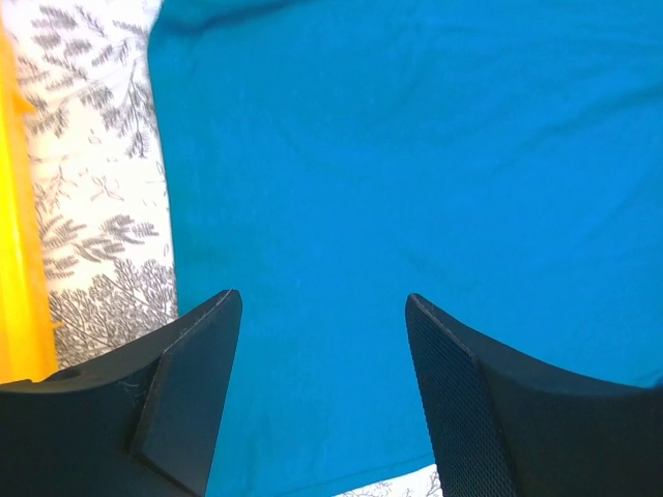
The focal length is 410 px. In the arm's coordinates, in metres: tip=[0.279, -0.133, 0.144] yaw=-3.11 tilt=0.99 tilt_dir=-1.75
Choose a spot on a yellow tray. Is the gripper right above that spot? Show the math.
Yellow tray: pixel (26, 326)
Where the gripper would land: (265, 294)
Error right in the image ≈ -0.124 m
Error up in the image ≈ -0.015 m
Image right, in the arm's axes = (cos(yaw), sin(yaw)) = (cos(-3.11), sin(-3.11)) = (-1.000, -0.032)
Image up, in the arm's axes = (-sin(yaw), cos(yaw)) = (0.032, -1.000)
Move = error right × image right + error up × image up = -0.124 × (-1.000, -0.032) + (-0.015) × (0.032, -1.000) = (0.124, 0.019) m
Goal = tip + move = (0.279, -0.133) + (0.124, 0.019) = (0.403, -0.114) m
Length of the move = √(0.124² + 0.019²) = 0.125 m
Lined up (within 0.02 m)? 0.125 ≥ 0.02, so no
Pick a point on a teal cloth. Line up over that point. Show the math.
Teal cloth: pixel (457, 152)
Where the gripper would land: (265, 294)
Error right in the image ≈ 0.147 m
Error up in the image ≈ 0.109 m
Image right, in the arm's axes = (cos(yaw), sin(yaw)) = (cos(-3.11), sin(-3.11)) = (-1.000, -0.032)
Image up, in the arm's axes = (-sin(yaw), cos(yaw)) = (0.032, -1.000)
Move = error right × image right + error up × image up = 0.147 × (-1.000, -0.032) + 0.109 × (0.032, -1.000) = (-0.144, -0.114) m
Goal = tip + move = (0.279, -0.133) + (-0.144, -0.114) = (0.135, -0.247) m
Length of the move = √((-0.144)² + (-0.114)²) = 0.184 m
Lined up already (within 0.02 m)? 0.184 ≥ 0.02, so no
